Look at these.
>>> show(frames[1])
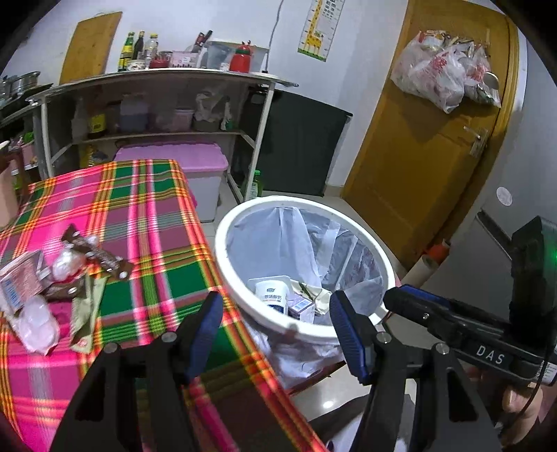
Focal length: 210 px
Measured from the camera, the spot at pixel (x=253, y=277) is 34 cm away.
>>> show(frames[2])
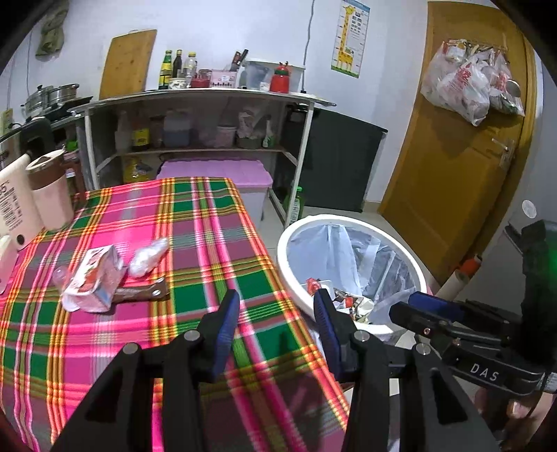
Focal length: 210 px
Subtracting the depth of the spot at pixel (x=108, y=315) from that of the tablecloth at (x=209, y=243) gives 12 cm.
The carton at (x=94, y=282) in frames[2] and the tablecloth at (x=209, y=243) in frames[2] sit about 16 cm from each other.
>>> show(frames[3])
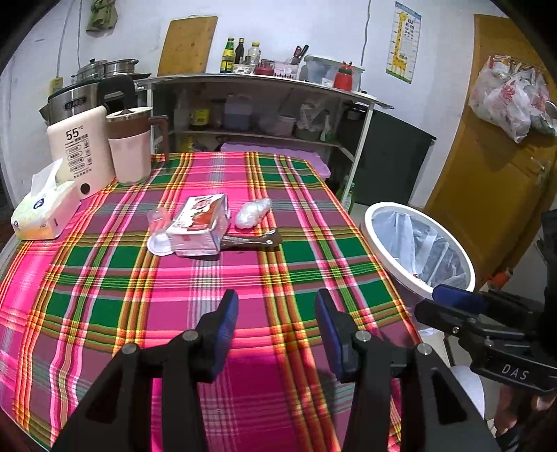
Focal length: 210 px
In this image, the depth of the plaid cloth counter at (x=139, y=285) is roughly 18 cm.
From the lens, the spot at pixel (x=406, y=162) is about 120 cm away.
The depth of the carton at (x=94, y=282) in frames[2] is 15 cm.
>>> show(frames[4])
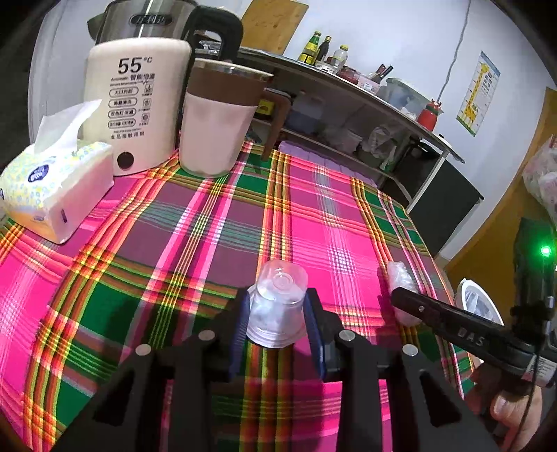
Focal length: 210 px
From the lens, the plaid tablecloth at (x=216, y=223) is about 19 cm away.
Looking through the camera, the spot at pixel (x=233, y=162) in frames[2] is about 108 cm away.
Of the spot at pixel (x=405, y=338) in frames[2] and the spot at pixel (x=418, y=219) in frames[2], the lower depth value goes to the spot at pixel (x=405, y=338) in frames[2].
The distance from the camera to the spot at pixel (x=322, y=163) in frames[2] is 129 cm.
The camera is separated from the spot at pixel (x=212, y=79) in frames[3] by 70 cm.
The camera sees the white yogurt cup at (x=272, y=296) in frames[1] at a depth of 28 cm.
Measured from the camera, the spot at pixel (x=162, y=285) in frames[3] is 19 cm away.
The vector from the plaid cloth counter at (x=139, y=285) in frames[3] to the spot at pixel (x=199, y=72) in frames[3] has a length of 125 cm.
